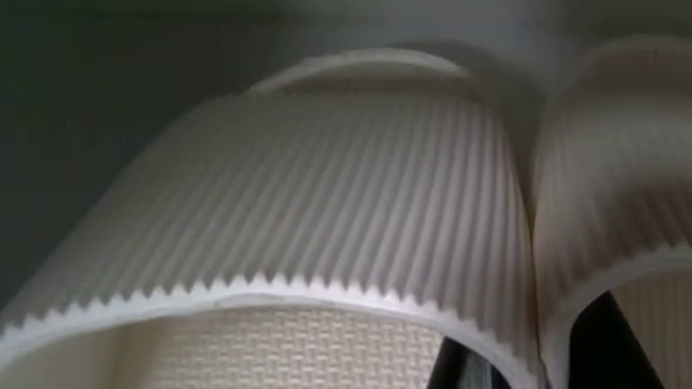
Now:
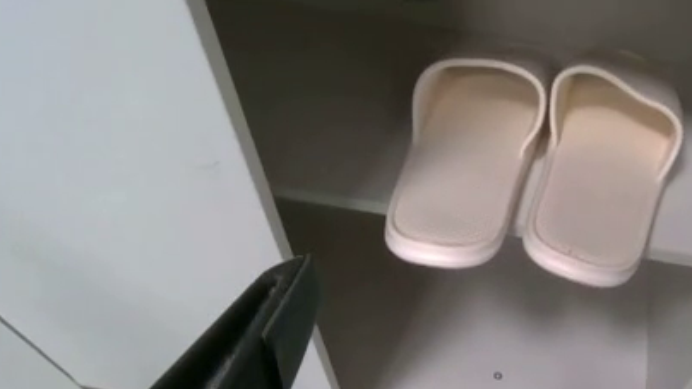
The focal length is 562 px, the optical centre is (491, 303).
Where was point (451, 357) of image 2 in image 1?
out of view
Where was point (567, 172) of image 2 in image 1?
out of view
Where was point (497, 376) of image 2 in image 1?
out of view
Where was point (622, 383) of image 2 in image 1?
out of view
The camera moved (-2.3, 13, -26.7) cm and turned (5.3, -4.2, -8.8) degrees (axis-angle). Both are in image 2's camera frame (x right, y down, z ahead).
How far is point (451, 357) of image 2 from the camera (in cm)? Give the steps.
Same point in image 1: out of view, so can't triangulate
Depth ≈ 49.1 cm
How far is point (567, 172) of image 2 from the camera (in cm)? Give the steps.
Same point in image 1: out of view, so can't triangulate
Depth ≈ 31.1 cm
